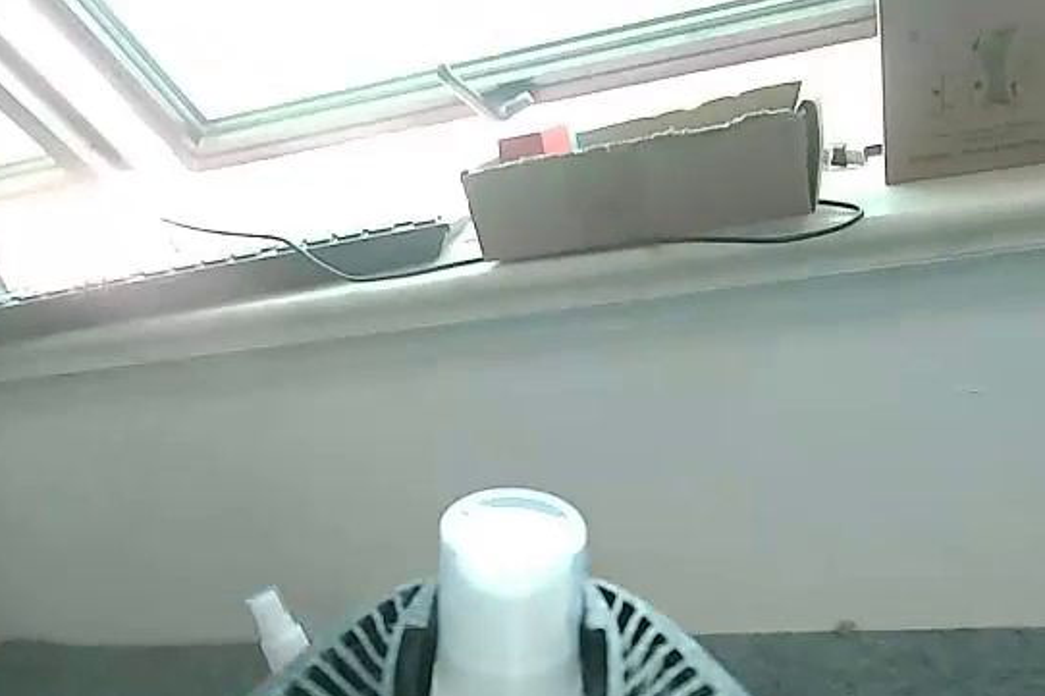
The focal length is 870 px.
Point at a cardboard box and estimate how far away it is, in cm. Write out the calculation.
Position in the image: (729, 160)
Opposite edges: (471, 213), (821, 143)
Span in pixels = √((821 - 471)² + (213 - 143)²) = 357 px
True span ≈ 18.1 cm
Distance = focal length · true span / span in pixels = 870 · 18.1 / 357 = 44.1 cm
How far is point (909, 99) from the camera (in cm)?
45.2
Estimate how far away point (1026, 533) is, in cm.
49.9
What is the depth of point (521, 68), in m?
0.894
